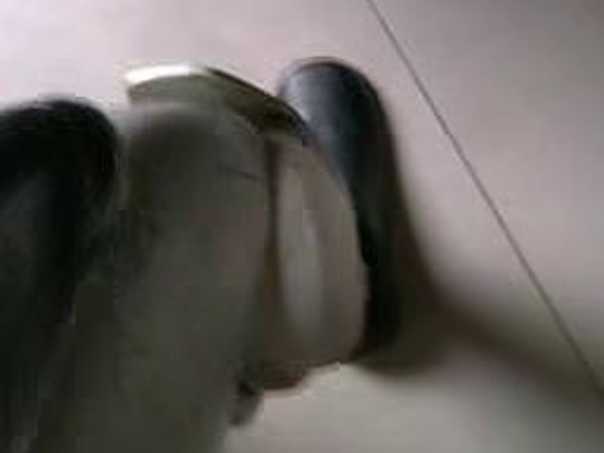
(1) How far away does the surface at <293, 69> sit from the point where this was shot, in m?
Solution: Its depth is about 0.616 meters.
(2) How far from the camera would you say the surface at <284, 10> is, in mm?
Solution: It's 609 millimeters away.
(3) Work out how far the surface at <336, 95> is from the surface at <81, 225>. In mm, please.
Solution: Around 514 millimeters.
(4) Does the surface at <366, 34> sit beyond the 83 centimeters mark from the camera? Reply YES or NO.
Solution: NO
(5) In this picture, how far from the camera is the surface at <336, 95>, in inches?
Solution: Roughly 23.7 inches.
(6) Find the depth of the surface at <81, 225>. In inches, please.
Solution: 3.8 inches from the camera.
